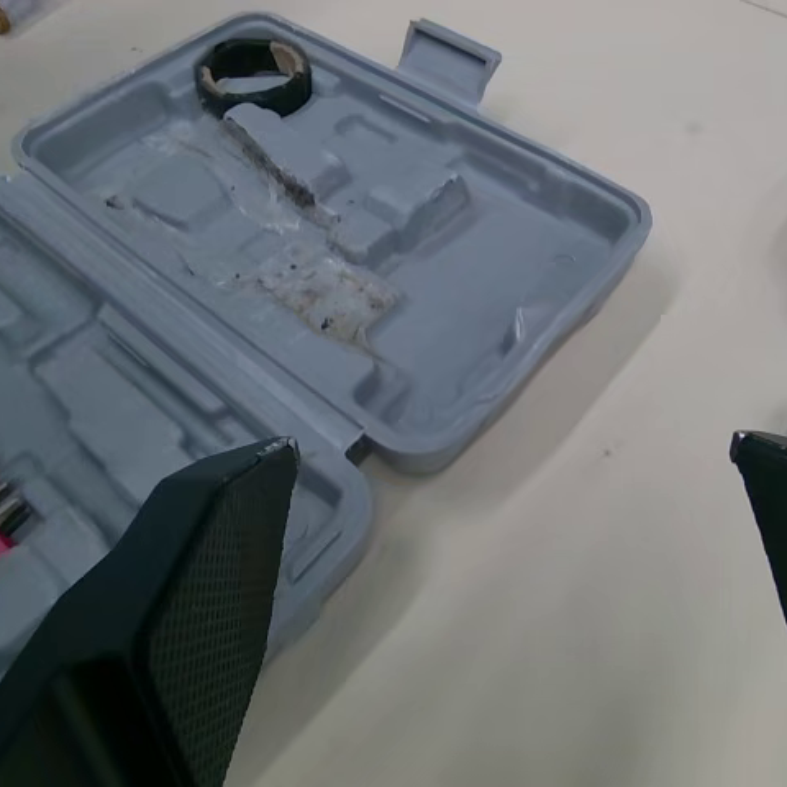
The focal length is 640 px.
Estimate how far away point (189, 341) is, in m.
0.18
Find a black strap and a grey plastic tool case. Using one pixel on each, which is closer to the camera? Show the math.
Black strap: at (233, 58), depth ≈ 26.0 cm
Grey plastic tool case: at (140, 312), depth ≈ 18.7 cm
Comparison: 18.7 < 26.0
Closer: grey plastic tool case
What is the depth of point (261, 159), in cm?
23.3
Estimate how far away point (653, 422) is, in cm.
18.5
